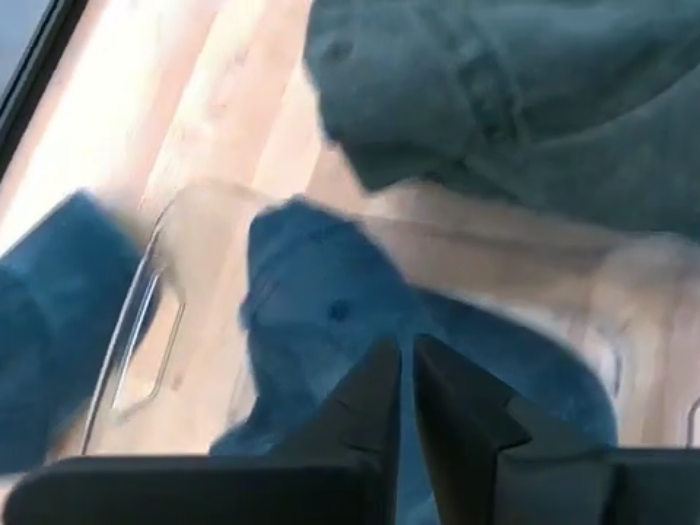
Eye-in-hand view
<question>the camera and pixel (207, 56) less than 87 cm apart? Answer yes or no.</question>
<answer>yes</answer>
<question>Which is farther out, pixel (203, 145) or pixel (414, 283)?</question>
<answer>Depth comparison of pixel (203, 145) and pixel (414, 283): the farther is pixel (203, 145).</answer>
<question>Could you tell me how far apart pixel (164, 397) and pixel (45, 429) really are? (in centimeters)</question>
<answer>The estimated distance from pixel (45, 429) to pixel (164, 397) is 8 cm.</answer>
<question>Which object has the greater depth, pixel (444, 362) or pixel (31, 390)?</question>
<answer>Comparing how far pixel (444, 362) and pixel (31, 390) are from the camera, the farther is pixel (31, 390).</answer>
<question>What's the depth to pixel (45, 429)? (in centimeters)</question>
<answer>The range from the camera to pixel (45, 429) is 32 cm.</answer>
<question>Work out how far pixel (164, 397) is from the camera's viewpoint. (in centimeters)</question>
<answer>From where the picture was taken, pixel (164, 397) is about 33 cm away.</answer>
<question>How much is the distance from pixel (203, 145) to pixel (444, 362)? (in centimeters)</question>
<answer>From pixel (203, 145) to pixel (444, 362) it is 35 cm.</answer>
